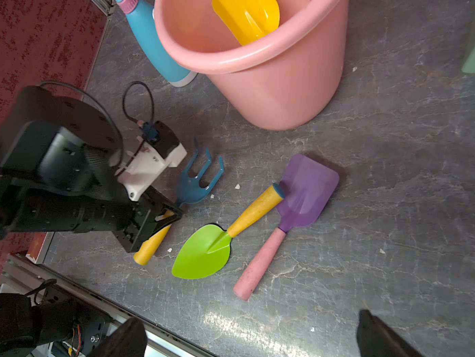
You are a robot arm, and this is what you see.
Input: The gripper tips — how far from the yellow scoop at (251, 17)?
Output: 36.5 centimetres
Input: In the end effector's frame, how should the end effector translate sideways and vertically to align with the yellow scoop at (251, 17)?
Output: right by 0.1 centimetres; up by 15.7 centimetres
